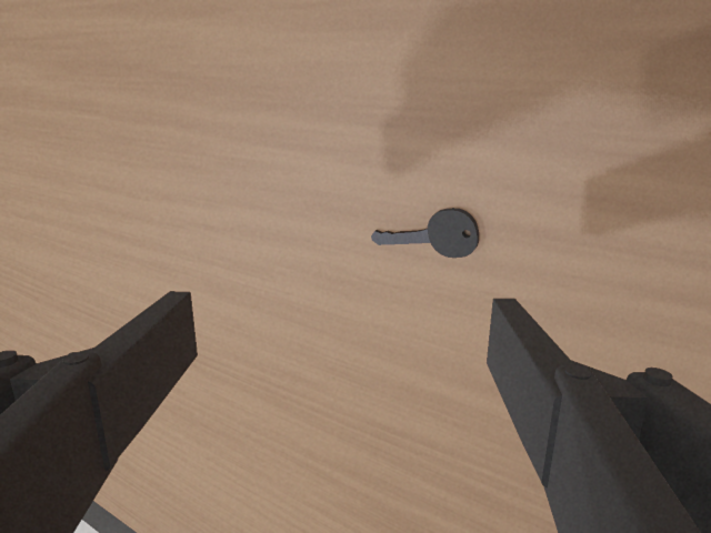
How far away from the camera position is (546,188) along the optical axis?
0.19m

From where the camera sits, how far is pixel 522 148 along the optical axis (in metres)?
0.19

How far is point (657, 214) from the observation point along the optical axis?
17.2 cm

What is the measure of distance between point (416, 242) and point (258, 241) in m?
0.11

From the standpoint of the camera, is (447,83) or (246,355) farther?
(246,355)

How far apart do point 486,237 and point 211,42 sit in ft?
0.56

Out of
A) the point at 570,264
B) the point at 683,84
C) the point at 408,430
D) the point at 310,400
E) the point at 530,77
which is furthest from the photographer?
the point at 310,400

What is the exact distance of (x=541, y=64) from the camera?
6.68 inches

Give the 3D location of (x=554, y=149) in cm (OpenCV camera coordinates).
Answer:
(7.7, -4.5, 18.0)

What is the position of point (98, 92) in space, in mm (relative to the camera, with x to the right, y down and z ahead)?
(-168, -114, 307)

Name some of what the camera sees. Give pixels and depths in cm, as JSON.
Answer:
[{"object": "key", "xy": [439, 233], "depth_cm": 21.9}]

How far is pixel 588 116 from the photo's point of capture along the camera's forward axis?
169 mm

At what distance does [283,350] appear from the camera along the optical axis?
1.079 ft

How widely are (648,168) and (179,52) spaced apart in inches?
9.20

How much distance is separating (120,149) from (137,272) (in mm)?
108

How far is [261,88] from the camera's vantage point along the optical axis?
23.8 cm

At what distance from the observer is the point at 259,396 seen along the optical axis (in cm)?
37.4
